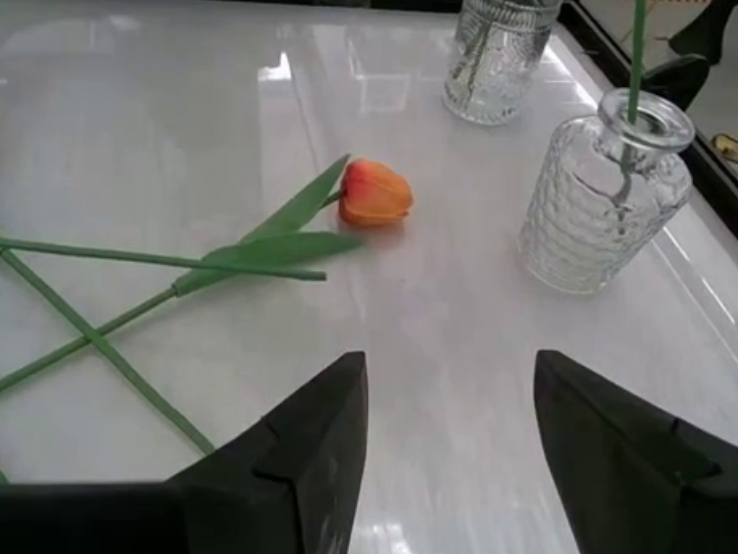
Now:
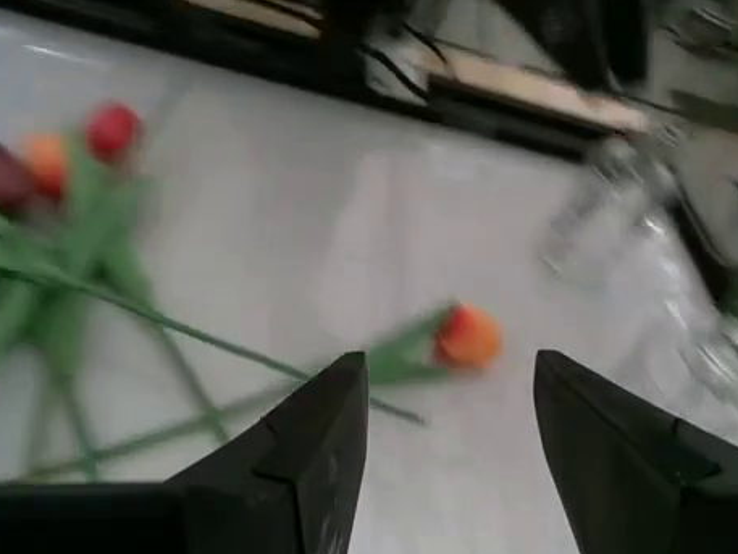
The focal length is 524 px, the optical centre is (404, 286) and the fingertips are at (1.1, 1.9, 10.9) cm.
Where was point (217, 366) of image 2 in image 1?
[87, 281]
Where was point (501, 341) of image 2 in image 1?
[411, 195]
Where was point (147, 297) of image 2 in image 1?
out of view
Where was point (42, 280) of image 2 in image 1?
out of view
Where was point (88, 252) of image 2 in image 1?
out of view
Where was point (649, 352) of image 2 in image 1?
[566, 156]
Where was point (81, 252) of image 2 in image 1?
out of view
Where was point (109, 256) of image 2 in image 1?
out of view
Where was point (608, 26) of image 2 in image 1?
out of view
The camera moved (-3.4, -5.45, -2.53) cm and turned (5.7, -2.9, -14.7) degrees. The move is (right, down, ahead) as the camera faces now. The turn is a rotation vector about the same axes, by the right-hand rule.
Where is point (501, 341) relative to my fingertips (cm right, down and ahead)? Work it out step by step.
In image 1: (411, 195)
Lens distortion: small
With the camera's turn undone = (411, 195) rotated by (-5.7, 2.9, 14.7) degrees = (453, 255)
Disparity in y = 255 - 341 = -86 px
Pixels from centre = 255 - 286 = -31 px
Depth = (focal length · move down - pixels from centre · move ahead) / disparity = (524 · (-5.45) - (-31) · (-2.53)) / (-86) = (-2855.8 - 78.43) / (-86) = -2934.23 / (-86) = 34.1 cm
Right of the camera = (x - centre x) · depth / focal length = (501 - 404) · 34.1 / 524 = 6.3 cm
Down from the camera = (y - centre y) · depth / focal length = (341 - 286) · 34.1 / 524 = 3.6 cm
Offset = (right, down, depth) - fingertips = (6.3, 3.6, 34.1) - (1.1, 1.9, 10.9) = (5.2, 1.7, 23.2) cm
Between the fingers? no
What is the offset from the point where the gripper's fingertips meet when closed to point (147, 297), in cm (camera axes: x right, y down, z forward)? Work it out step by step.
In image 1: out of view, so can't triangulate
Estimated depth ≈ 29.2 cm
Right of the camera ≈ -14.5 cm
Down from the camera ≈ 0.7 cm
Offset = (right, down, depth) - fingertips = (-14.5, 0.7, 29.2) - (1.1, 1.9, 10.9) = (-15.6, -1.2, 18.3) cm
Between the fingers? no
